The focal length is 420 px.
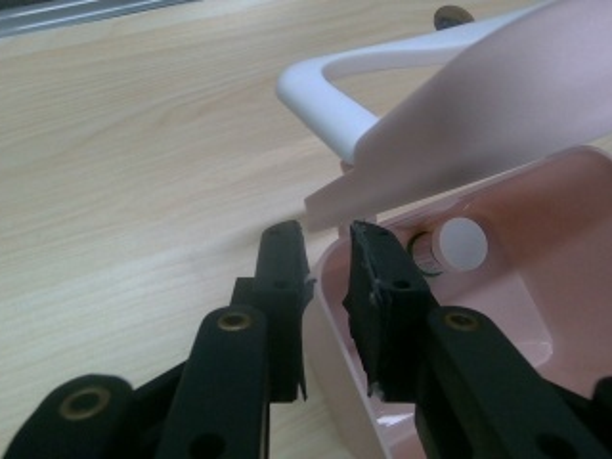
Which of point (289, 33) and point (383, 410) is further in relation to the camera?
point (289, 33)

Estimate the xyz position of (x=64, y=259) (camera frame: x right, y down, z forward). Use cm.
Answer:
(-18.5, 2.3, 30.7)

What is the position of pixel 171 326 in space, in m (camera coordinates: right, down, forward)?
(-0.103, 0.074, 0.312)

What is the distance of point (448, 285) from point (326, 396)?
0.14m

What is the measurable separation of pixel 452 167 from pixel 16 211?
329 mm

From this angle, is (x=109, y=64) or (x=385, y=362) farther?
(x=109, y=64)

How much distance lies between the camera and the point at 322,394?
32.3cm

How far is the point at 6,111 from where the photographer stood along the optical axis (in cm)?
32.3

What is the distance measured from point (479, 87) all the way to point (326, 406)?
291 millimetres

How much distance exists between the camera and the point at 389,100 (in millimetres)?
403

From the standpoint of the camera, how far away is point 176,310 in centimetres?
31.5

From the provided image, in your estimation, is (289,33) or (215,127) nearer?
(215,127)

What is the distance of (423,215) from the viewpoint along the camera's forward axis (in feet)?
0.99

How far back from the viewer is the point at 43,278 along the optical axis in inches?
11.82

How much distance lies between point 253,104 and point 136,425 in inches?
13.58

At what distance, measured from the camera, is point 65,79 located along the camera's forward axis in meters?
0.34

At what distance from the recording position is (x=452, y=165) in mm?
104
